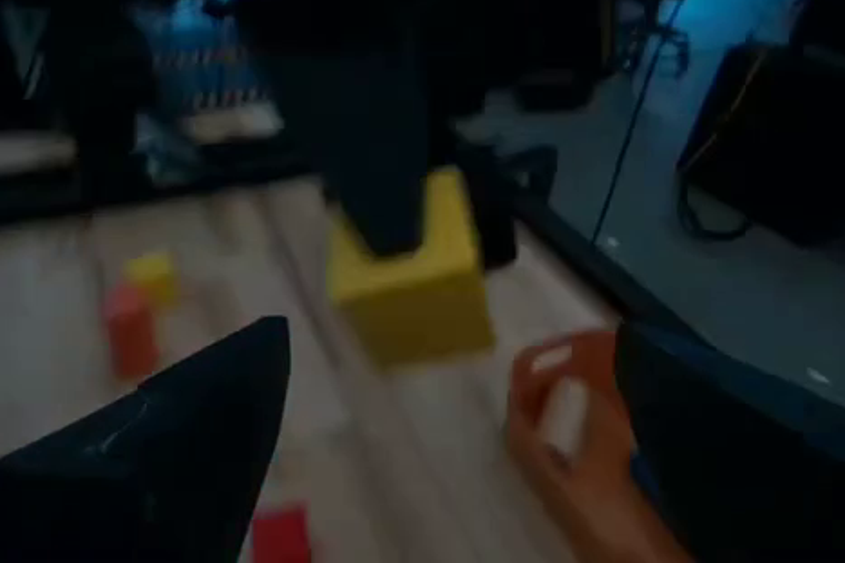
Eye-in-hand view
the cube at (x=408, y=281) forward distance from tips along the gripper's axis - 1.0 cm.
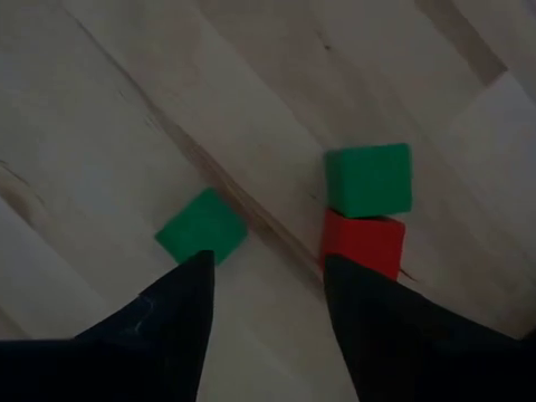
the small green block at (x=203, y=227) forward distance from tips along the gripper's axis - 6.2 cm.
